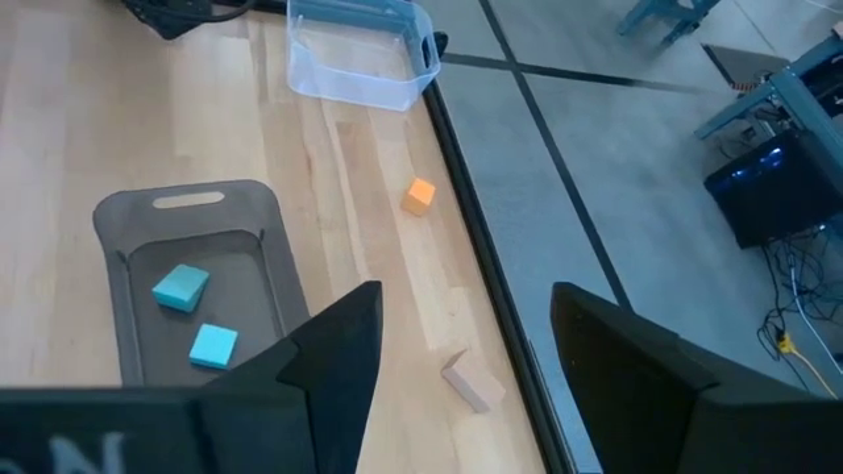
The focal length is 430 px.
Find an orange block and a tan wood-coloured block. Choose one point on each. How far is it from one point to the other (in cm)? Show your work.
Orange block: at (416, 202), depth: about 53.2 cm
Tan wood-coloured block: at (466, 374), depth: about 45.1 cm
Gap across the image: about 19.6 cm
Depth gap = 53.2 - 45.1 = 8.1 cm
Straight-line distance = sqrt(gap across the image^2 + depth gap^2) = sqrt(19.6^2 + 8.1^2) = 21.2 cm
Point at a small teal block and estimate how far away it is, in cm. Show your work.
Location: (177, 291)
Edge pixels: (170, 307), (188, 266)
Span in pixels = sqrt((188 - 170)^2 + (307 - 266)^2) = 45 px
Actual span: about 4.0 cm
Depth = focal length * actual span / span in pixels = 430 * 4.0 / 45 = 38.2 cm
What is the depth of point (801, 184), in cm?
221.3
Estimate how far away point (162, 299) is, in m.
0.37
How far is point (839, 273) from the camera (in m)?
2.50
